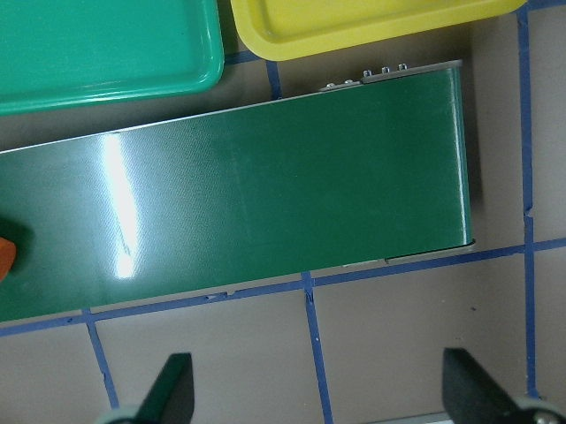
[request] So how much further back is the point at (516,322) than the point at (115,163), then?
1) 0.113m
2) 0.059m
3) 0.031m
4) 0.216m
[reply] 1
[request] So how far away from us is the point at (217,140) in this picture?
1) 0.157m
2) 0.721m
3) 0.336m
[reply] 3
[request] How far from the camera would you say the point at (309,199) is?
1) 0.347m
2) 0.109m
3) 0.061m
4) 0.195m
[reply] 1
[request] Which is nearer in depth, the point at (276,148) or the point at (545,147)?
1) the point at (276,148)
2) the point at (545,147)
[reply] 1
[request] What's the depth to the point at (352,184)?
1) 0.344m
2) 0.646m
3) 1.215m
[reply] 1
